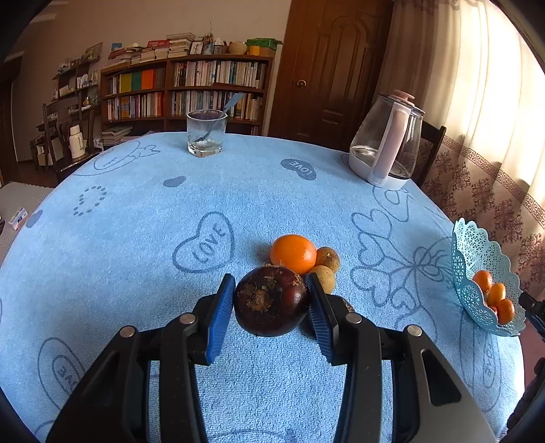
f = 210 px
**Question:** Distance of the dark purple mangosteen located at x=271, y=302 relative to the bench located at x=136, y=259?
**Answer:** About 14.1 cm.

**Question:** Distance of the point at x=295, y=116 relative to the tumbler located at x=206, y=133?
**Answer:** About 151.0 cm.

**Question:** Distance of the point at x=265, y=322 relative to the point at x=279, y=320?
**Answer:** About 0.7 cm.

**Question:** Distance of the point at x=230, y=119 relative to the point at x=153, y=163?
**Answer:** About 136.5 cm.

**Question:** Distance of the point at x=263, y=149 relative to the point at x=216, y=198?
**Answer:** About 20.5 cm.

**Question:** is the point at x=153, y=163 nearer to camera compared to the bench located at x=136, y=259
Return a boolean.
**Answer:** false

